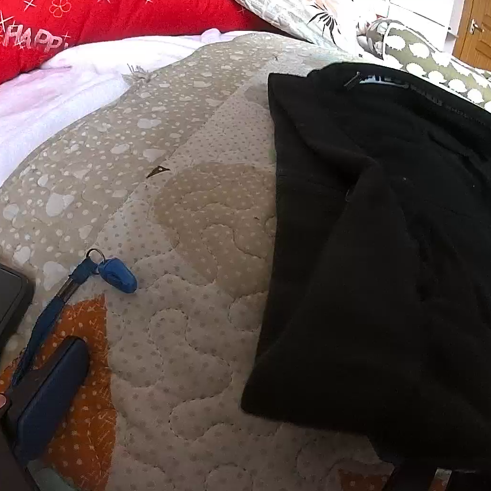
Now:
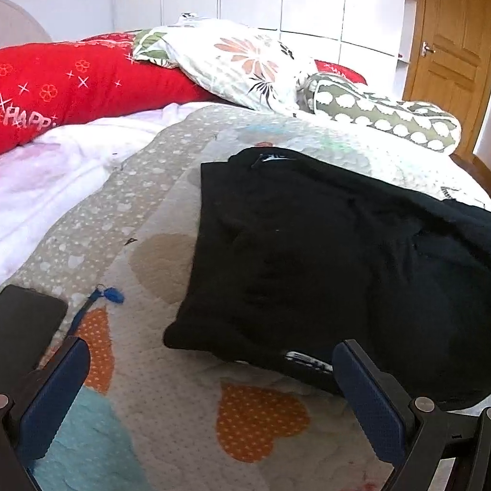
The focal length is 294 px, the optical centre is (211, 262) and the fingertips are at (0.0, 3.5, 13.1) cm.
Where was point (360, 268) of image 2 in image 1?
out of view
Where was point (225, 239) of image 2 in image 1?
[333, 183]
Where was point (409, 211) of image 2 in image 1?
out of view
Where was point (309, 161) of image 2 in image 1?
[424, 90]
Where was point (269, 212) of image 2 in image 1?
[382, 150]
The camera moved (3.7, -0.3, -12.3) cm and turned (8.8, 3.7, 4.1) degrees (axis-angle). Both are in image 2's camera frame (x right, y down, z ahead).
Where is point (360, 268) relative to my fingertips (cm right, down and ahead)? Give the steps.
Same point in image 1: out of view, so can't triangulate
Depth by eye ≈ 24.6 cm
Right of the camera ≈ 13.8 cm
Down from the camera ≈ 0.6 cm
From the fingertips = (right, down, depth) - fingertips = (13.8, 0.6, 24.6) - (0.0, 3.5, 13.1) = (13.8, -2.9, 11.5) cm
Between the fingers? no
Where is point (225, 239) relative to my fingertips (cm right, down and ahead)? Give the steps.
Same point in image 1: (333, 183)
Lens distortion: noticeable, but triangulation still works here
Without the rotation = (333, 183) rotated by (-8.8, -3.7, -4.1) degrees = (304, 224)
Shift in x = 304 - 225 = 79 px
Pixels from centre = 304 - 211 = 93 px
Depth = (focal length * move right - pixels from centre * move ahead) / shift = (294 * 3.7 - 93 * (-12.3)) / 79 = (1087.8 - (-1143.9)) / 79 = 2231.7 / 79 = 28.2 cm
Right of the camera = (x - centre x) * depth / focal length = (225 - 211) * 28.2 / 294 = 1.3 cm
Down from the camera = (y - centre y) * depth / focal length = (239 - 262) * 28.2 / 294 = -2.2 cm
From the fingertips = (right, down, depth) - fingertips = (1.3, -2.2, 28.2) - (0.0, 3.5, 13.1) = (1.3, -5.7, 15.1) cm
Between the fingers? no
